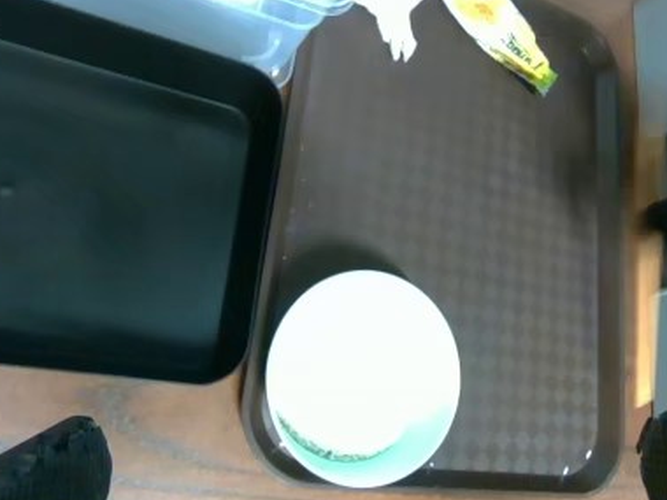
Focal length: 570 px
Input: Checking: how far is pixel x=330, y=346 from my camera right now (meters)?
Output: Around 0.353m.
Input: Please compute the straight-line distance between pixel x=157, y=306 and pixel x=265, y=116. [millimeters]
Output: Around 132mm.
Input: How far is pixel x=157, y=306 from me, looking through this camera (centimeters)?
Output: Around 33.2cm.
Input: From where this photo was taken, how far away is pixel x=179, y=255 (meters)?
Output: Around 0.343m.
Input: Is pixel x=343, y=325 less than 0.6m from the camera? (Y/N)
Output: Y.
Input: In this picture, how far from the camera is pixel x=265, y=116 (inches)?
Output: Around 14.2in.
